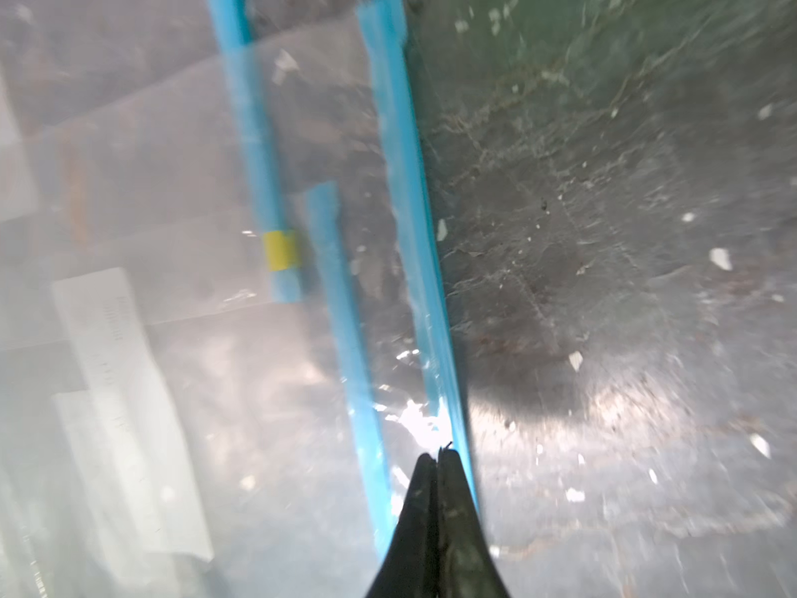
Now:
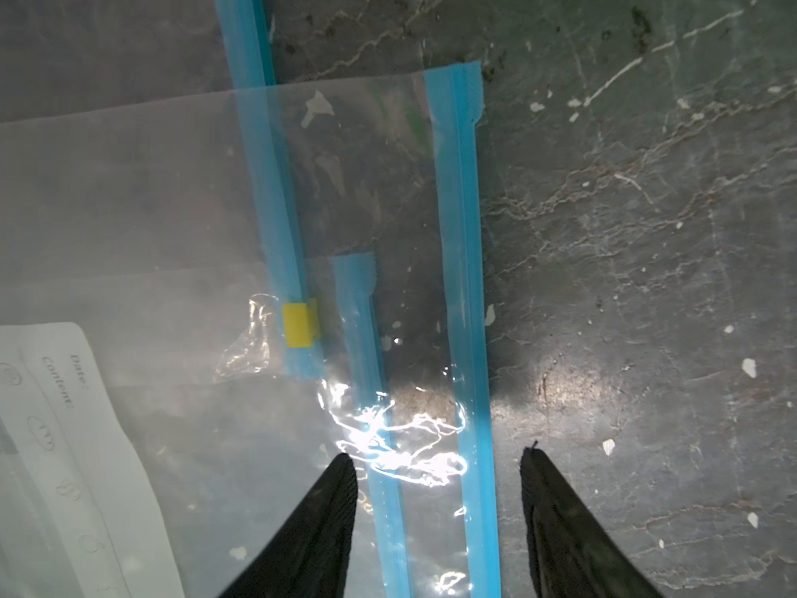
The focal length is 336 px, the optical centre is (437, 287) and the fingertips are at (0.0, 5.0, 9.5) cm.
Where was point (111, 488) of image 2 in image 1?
[151, 419]
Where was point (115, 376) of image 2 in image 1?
[151, 315]
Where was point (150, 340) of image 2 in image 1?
[174, 280]
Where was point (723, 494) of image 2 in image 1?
[717, 414]
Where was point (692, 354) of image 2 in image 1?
[651, 249]
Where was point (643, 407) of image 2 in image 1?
[607, 313]
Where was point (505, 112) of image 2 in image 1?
[434, 35]
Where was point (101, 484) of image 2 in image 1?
[144, 415]
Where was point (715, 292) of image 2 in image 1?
[665, 178]
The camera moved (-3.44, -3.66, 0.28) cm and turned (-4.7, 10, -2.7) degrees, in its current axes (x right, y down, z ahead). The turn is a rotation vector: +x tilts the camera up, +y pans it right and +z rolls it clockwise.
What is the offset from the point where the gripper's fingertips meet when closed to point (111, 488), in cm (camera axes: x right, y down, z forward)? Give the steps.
Match in image 1: (151, 419)
Lens distortion: small
Corrected for the turn = (151, 419) rotated by (4.7, -10, 2.7) degrees = (36, 393)
Parallax in y = 393 − 488 = -95 px
Pixels from centre = 393 − 287 = 106 px
Depth = (focal length × move down − pixels from centre × move ahead) / parallax = (336 × (-3.66) − 106 × 0.28) / (-95) = (-1229.76 − 29.68) / (-95) = -1259.44 / (-95) = 13.3 cm
Right of the camera ≈ -12.9 cm
Down from the camera ≈ 7.5 cm
Offset = (right, down, depth) − fingertips = (-12.9, 7.5, 13.3) − (0.0, 5.0, 9.5) = (-12.9, 2.5, 3.8) cm
Between the fingers? no
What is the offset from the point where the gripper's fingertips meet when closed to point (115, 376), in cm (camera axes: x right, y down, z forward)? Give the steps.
Match in image 1: (151, 315)
Lens distortion: small
Corrected for the turn = (151, 315) rotated by (4.7, -10, 2.7) degrees = (31, 272)
Parallax in y = 272 − 376 = -104 px
Pixels from centre = 272 − 287 = -15 px
Depth = (focal length × move down − pixels from centre × move ahead) / parallax = (336 × (-3.66) − (-15) × 0.28) / (-104) = (-1229.76 − (-4.2)) / (-104) = -1225.56 / (-104) = 11.8 cm
Right of the camera = (x − centre x) × depth / focal length = (115 − 437) × 11.8 / 336 = -11.3 cm
Down from the camera = (y − centre y) × depth / focal length = (376 − 287) × 11.8 / 336 = 3.1 cm
Offset = (right, down, depth) − fingertips = (-11.3, 3.1, 11.8) − (0.0, 5.0, 9.5) = (-11.3, -1.9, 2.3) cm
Between the fingers? no
